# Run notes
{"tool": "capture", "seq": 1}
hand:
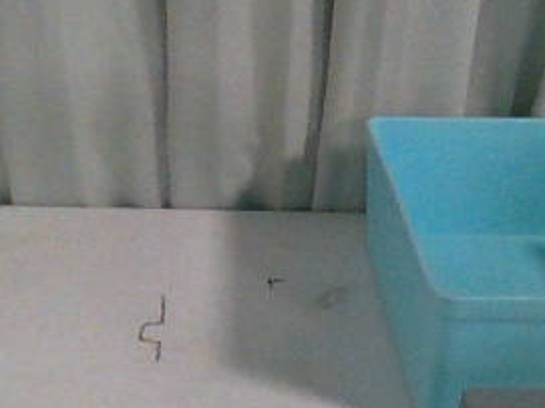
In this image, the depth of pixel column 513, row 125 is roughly 61.6 centimetres.
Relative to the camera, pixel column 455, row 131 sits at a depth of 61.5 centimetres.
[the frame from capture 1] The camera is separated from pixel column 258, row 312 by 55.6 centimetres.
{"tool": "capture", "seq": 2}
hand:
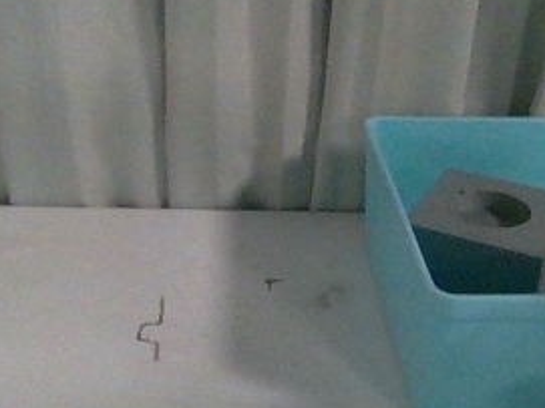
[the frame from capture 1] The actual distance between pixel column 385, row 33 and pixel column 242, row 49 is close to 10.5 centimetres.
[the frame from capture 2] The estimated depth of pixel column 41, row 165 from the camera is 65.4 centimetres.
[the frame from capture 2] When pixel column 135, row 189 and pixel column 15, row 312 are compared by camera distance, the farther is pixel column 135, row 189.
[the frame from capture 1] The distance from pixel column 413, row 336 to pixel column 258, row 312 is 13.1 centimetres.
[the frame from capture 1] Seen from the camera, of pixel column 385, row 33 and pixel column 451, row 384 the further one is pixel column 385, row 33.
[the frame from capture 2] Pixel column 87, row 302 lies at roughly 56.0 centimetres from the camera.
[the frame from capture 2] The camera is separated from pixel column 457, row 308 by 40.4 centimetres.
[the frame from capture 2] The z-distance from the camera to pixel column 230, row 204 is 68.4 centimetres.
